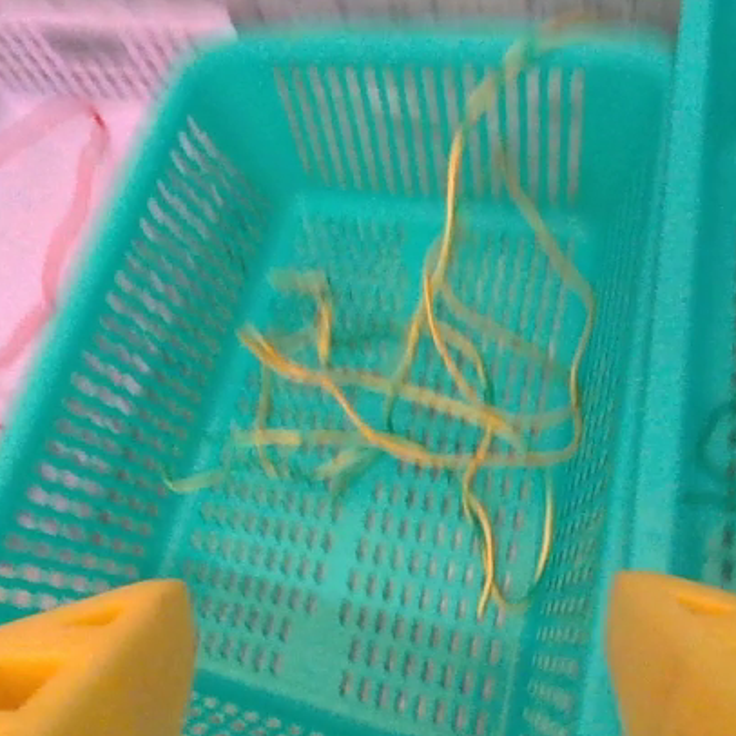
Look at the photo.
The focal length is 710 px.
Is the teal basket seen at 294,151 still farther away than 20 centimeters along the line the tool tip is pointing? yes
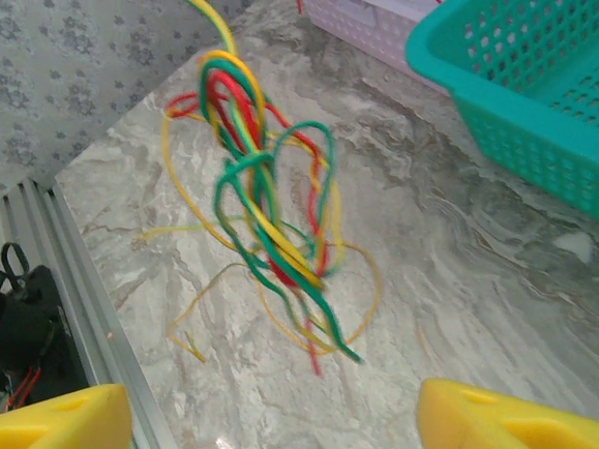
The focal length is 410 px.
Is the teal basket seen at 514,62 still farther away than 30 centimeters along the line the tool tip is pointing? no
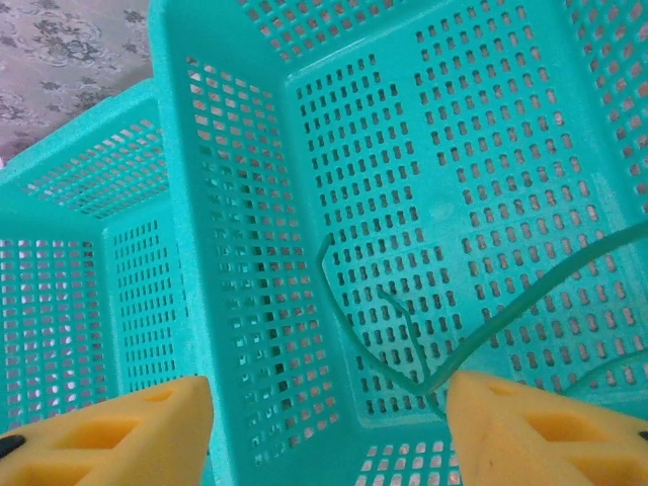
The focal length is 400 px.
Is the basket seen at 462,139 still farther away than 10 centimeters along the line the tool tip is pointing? yes
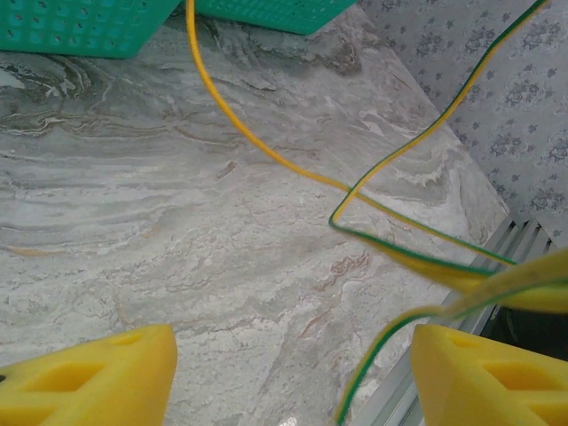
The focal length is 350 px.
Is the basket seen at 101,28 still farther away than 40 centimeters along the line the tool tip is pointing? no
